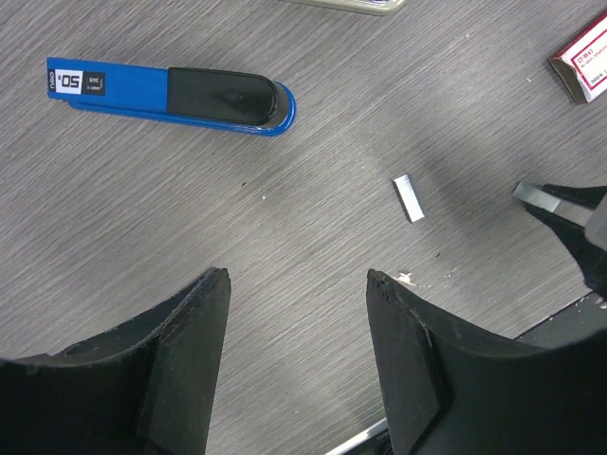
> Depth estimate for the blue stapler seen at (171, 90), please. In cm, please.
Somewhere near 20.5 centimeters.
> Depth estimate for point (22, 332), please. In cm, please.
Somewhere near 29.5 centimeters.
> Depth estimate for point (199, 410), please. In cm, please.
Somewhere near 10.6 centimeters.
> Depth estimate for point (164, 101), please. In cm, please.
Somewhere near 20.8 centimeters.
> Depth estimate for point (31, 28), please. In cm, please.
Somewhere near 24.3 centimeters.
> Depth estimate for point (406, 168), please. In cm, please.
Somewhere near 27.1 centimeters.
